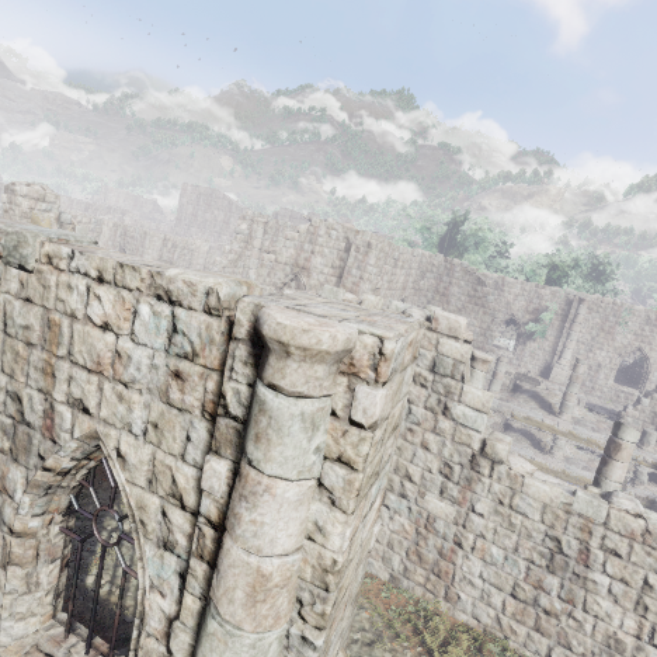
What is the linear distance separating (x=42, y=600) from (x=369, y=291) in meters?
16.9

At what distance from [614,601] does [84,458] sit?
9.48 m

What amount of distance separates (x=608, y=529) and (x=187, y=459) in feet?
27.2

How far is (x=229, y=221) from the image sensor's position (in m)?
54.3

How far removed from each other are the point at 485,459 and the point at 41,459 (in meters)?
7.97

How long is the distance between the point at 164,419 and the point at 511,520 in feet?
25.9

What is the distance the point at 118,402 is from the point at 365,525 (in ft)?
8.75

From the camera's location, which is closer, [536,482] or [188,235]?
[536,482]

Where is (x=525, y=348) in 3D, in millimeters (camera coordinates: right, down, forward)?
(15162, 1447, 36265)

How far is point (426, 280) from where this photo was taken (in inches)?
1164

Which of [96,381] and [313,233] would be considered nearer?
[96,381]

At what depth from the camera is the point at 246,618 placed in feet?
11.3

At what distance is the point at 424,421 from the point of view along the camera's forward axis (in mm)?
10000

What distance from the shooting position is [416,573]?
10329 millimetres

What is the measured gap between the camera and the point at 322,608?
354 centimetres

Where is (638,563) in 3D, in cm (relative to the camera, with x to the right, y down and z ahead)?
(546, 414, 870)

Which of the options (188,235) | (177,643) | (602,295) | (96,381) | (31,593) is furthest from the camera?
(188,235)

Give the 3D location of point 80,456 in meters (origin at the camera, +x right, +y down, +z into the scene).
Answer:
(-2.77, 1.42, 4.90)

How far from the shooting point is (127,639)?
25.2 ft

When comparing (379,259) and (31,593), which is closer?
(31,593)

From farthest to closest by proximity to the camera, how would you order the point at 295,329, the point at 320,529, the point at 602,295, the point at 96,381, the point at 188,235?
the point at 188,235 > the point at 602,295 > the point at 96,381 > the point at 320,529 > the point at 295,329

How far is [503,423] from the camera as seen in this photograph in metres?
22.0

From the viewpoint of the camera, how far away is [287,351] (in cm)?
309
